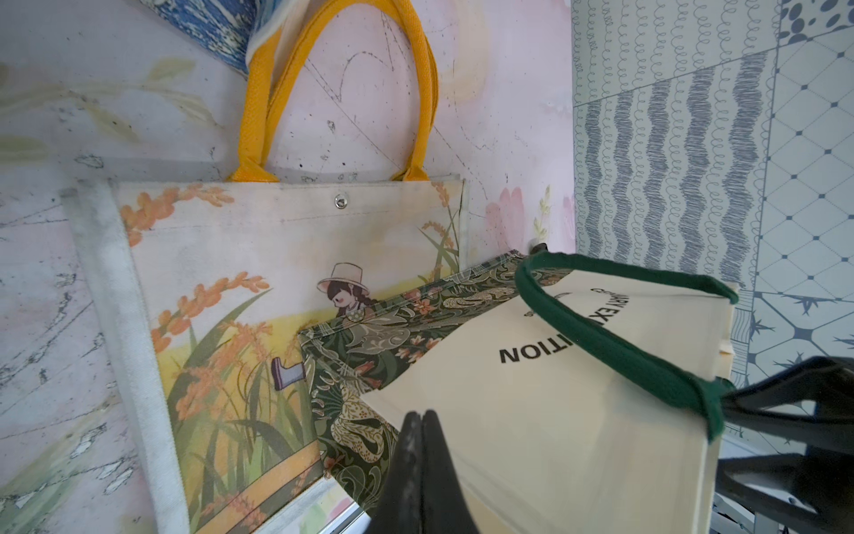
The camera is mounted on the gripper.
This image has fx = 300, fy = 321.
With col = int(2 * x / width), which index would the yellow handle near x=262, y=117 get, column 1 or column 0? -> column 0
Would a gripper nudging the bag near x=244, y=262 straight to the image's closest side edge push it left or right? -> left
